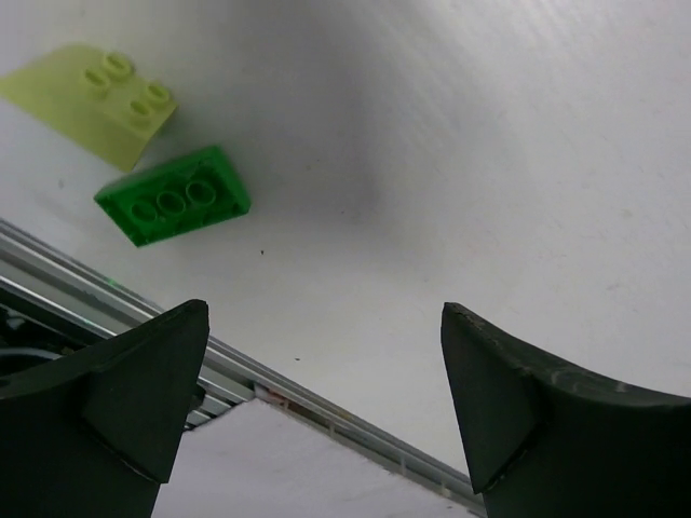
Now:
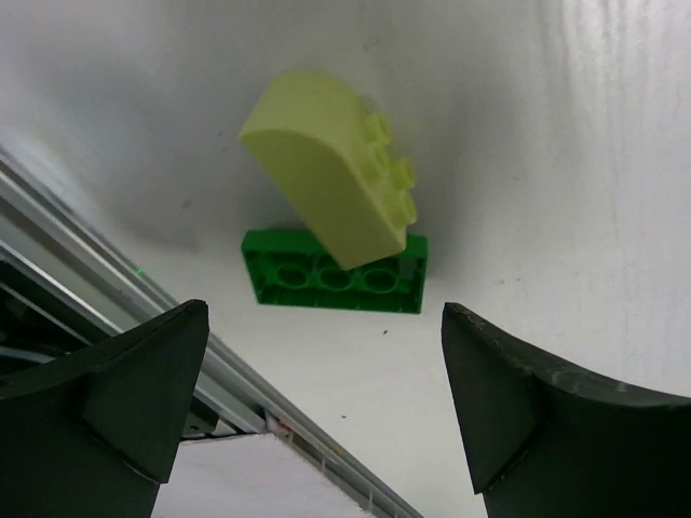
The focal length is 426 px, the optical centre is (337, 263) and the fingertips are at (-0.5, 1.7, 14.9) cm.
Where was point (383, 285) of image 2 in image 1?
[206, 197]
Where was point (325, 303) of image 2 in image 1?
[179, 229]
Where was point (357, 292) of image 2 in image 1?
[196, 211]
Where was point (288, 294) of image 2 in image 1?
[152, 230]
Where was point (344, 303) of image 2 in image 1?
[192, 224]
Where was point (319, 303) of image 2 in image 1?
[175, 231]
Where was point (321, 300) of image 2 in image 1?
[175, 228]
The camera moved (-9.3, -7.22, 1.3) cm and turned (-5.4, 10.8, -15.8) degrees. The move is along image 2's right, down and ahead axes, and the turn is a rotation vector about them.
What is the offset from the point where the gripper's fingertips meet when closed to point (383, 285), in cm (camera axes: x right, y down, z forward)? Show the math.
In image 1: (206, 197)
Lens distortion: small
With the camera's turn undone = (206, 197) rotated by (5.4, -10.8, 15.8) degrees = (140, 100)
Parallax in x = 140 - 383 = -243 px
Pixels from centre = 140 - 337 = -197 px
Depth = (focal length * move right - pixels from centre * move ahead) / parallax = (426 * (-9.3) - (-197) * 1.3) / (-243) = (-3961.8 - (-256.1)) / (-243) = -3705.7 / (-243) = 15.2 cm
Right of the camera = (x - centre x) * depth / focal length = (383 - 337) * 15.2 / 426 = 1.6 cm
Down from the camera = (y - centre y) * depth / focal length = (285 - 263) * 15.2 / 426 = 0.8 cm
From the fingertips = (right, down, depth) - fingertips = (1.6, 0.8, 15.2) - (-0.5, 1.7, 14.9) = (2.1, -0.9, 0.3) cm
Between the fingers? maybe
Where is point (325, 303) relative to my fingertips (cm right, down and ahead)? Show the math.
In image 1: (179, 229)
Lens distortion: small
With the camera's turn undone = (179, 229) rotated by (5.4, -10.8, 15.8) degrees = (100, 125)
Parallax in x = 100 - 325 = -225 px
Pixels from centre = 100 - 337 = -237 px
Depth = (focal length * move right - pixels from centre * move ahead) / parallax = (426 * (-9.3) - (-237) * 1.3) / (-225) = (-3961.8 - (-308.1)) / (-225) = -3653.7 / (-225) = 16.2 cm
Right of the camera = (x - centre x) * depth / focal length = (325 - 337) * 16.2 / 426 = -0.5 cm
Down from the camera = (y - centre y) * depth / focal length = (303 - 263) * 16.2 / 426 = 1.5 cm
From the fingertips = (right, down, depth) - fingertips = (-0.5, 1.5, 16.2) - (-0.5, 1.7, 14.9) = (0.0, -0.2, 1.3) cm
Between the fingers? maybe
